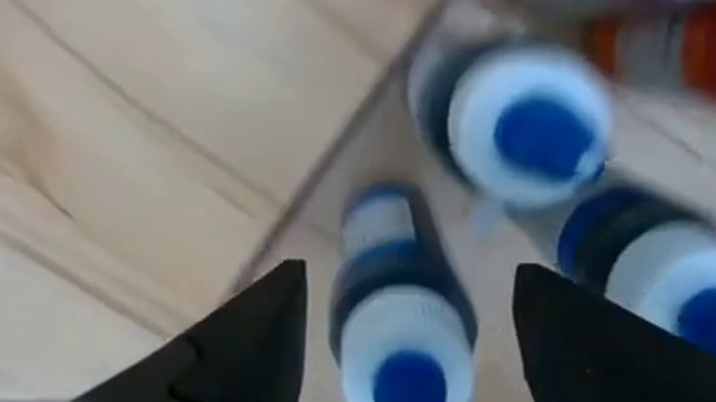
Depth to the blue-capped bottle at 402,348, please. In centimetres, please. 11.7 centimetres
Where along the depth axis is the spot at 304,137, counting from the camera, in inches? 8.1 inches
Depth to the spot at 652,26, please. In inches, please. 5.9 inches
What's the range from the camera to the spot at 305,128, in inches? 8.1 inches
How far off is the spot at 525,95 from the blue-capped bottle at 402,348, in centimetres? 5.3 centimetres
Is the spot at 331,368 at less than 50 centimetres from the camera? yes
